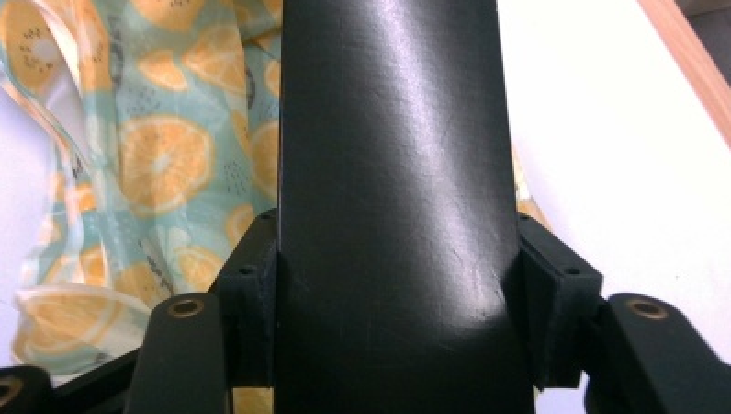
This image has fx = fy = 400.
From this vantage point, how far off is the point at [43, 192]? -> It's roughly 19.6 cm from the lens.
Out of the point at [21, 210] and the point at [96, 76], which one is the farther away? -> The point at [21, 210], I'd say.
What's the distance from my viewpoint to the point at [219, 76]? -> Roughly 20.7 cm from the viewpoint.
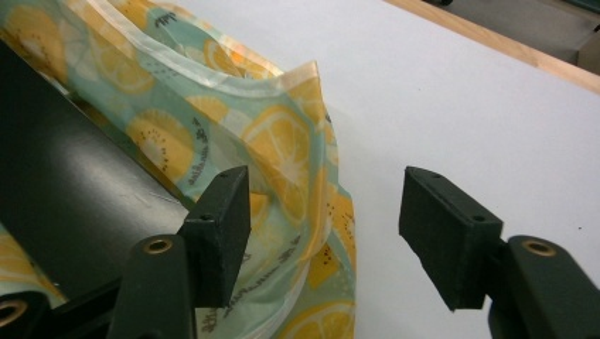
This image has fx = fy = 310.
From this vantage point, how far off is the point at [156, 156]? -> It's roughly 16.0 cm from the lens.
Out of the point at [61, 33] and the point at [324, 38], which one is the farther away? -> The point at [324, 38], I'd say.
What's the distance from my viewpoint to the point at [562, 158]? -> Roughly 23.6 cm from the viewpoint.
